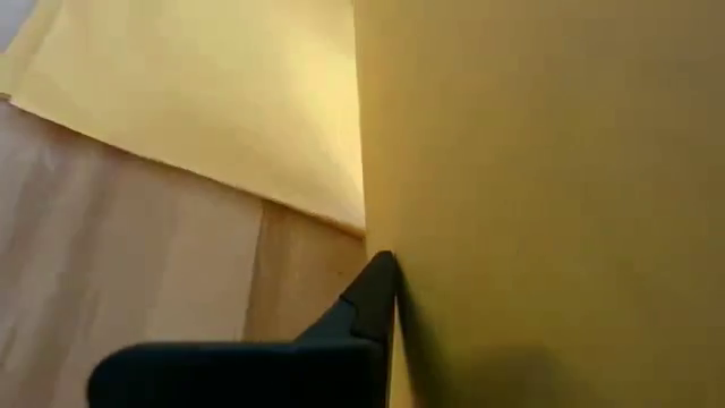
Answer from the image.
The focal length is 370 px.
Along the viewing direction, how far away is the spot at pixel (x=304, y=98)?

approximately 11.4 inches

Estimate the distance from the camera to the spot at pixel (x=267, y=33).

approximately 11.0 inches

Which one is less deep in the scene, the spot at pixel (x=347, y=78) or the spot at pixel (x=343, y=315)?

the spot at pixel (x=343, y=315)

distance camera the spot at pixel (x=370, y=358)

approximately 1.3 inches

Give me the depth of the spot at pixel (x=142, y=213).

approximately 7.0 inches

